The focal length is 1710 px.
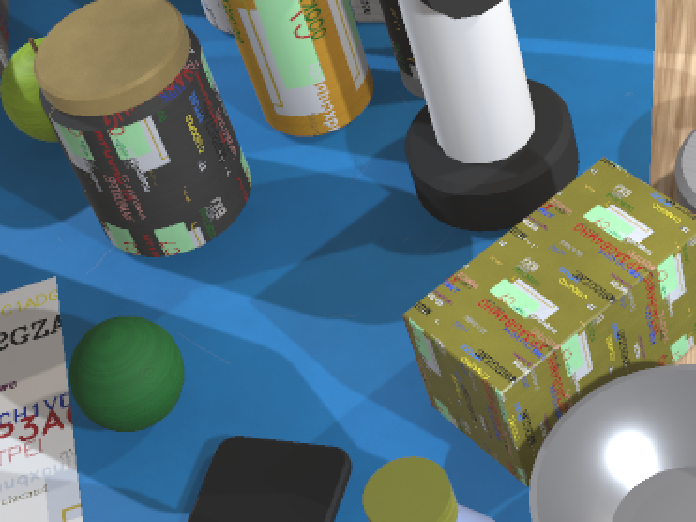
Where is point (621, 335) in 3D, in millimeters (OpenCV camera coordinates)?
(122, 33, 761)

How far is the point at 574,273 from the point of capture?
0.760 meters

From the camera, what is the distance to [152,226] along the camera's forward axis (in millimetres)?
904

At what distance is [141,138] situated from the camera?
2.818 feet

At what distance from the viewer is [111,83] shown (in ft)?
2.770

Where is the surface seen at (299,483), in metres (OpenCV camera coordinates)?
(-0.023, 0.103, 0.797)

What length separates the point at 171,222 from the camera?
90.3cm

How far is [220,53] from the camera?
1037 millimetres

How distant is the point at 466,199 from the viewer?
86.6 centimetres

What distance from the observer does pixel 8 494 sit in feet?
2.769

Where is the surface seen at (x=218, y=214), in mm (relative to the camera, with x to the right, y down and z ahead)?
(-70, -25, 915)

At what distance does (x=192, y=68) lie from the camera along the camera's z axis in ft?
2.842
